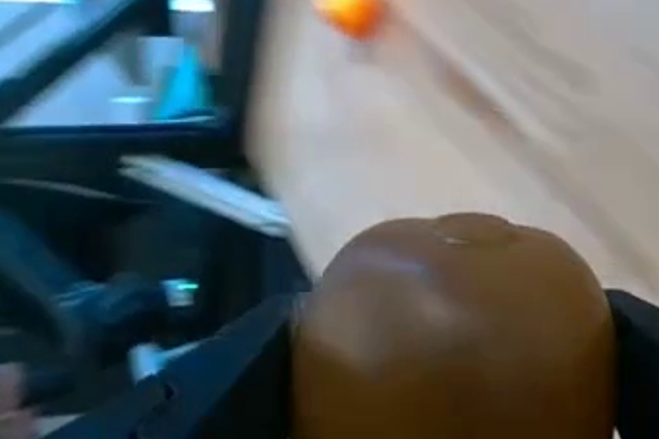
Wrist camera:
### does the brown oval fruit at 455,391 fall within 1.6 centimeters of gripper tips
No.

